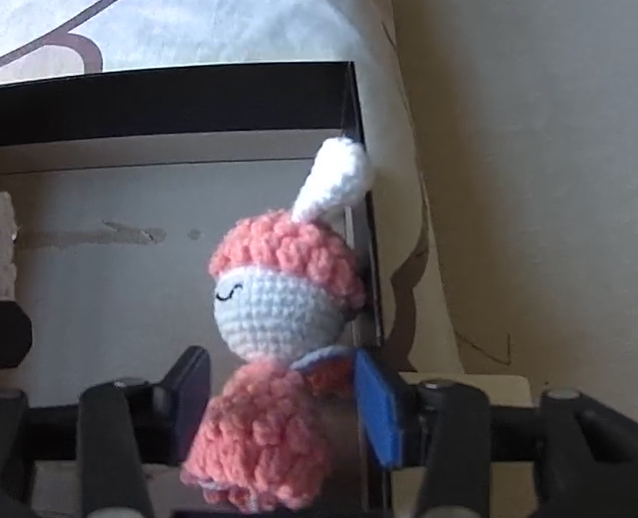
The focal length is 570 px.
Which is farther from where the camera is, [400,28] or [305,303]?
[400,28]

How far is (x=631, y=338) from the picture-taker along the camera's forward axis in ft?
1.373

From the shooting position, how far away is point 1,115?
0.751ft

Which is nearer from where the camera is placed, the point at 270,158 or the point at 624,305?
the point at 270,158

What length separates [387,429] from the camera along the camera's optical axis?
3.78 inches

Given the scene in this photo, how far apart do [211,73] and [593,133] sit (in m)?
0.415

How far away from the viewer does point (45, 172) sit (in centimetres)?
27.2

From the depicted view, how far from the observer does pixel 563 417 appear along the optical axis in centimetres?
8.2

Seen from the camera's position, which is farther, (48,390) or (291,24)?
(291,24)

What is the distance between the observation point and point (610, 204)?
0.467 meters

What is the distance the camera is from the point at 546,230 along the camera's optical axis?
458mm

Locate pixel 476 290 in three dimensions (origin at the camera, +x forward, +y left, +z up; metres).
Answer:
(0.438, -0.124, -0.026)

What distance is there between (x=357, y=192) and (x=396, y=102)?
0.578 ft

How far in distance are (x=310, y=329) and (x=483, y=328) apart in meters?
0.295

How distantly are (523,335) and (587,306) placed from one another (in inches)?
2.50

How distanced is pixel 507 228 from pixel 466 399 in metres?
0.397

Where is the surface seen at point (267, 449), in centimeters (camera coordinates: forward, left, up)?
(12.9, 1.2, -4.5)

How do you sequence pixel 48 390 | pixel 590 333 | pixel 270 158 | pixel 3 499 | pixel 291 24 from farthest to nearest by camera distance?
pixel 590 333 → pixel 291 24 → pixel 270 158 → pixel 48 390 → pixel 3 499

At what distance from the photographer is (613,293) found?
0.434 meters

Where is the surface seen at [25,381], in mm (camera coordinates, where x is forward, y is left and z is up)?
(232, 132, -58)

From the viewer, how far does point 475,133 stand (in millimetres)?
499

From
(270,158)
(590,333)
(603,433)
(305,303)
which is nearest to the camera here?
(603,433)

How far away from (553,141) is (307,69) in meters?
0.353
